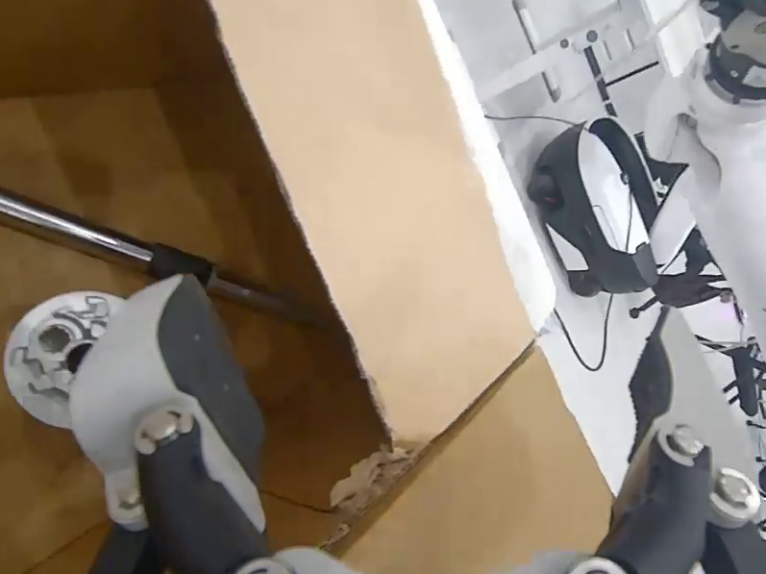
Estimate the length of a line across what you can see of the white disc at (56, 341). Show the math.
True size ≈ 5.8 cm
Endpoints: (27, 412), (78, 291)
Size in the image = √((78 − 27)² + (412 − 291)²) = 131 px
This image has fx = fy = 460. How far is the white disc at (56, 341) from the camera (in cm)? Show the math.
Depth = focal length × true size ÷ size in the image = 460 × 5.8 ÷ 131 = 20.4 cm
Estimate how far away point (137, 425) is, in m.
0.083
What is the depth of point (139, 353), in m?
0.086
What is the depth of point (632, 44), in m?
2.648
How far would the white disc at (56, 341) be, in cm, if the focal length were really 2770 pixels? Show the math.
Depth = focal length × true size ÷ size in the image = 2770 × 5.8 ÷ 131 = 122.6 cm
